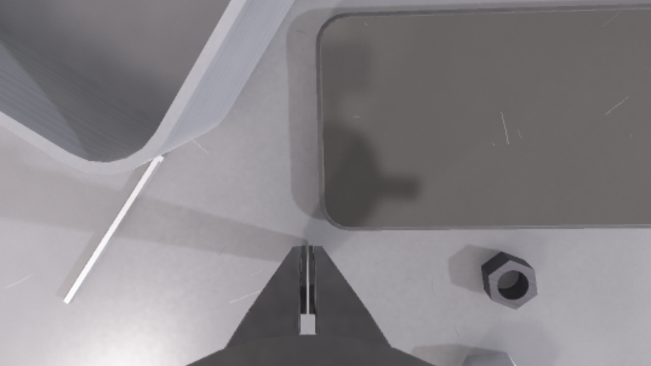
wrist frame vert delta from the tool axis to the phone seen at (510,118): Up 5.2 cm
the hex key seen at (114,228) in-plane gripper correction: Left 7.2 cm, then up 1.0 cm
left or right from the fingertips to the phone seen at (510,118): Right
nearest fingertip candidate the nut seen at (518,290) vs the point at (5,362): The nut seen at (518,290)
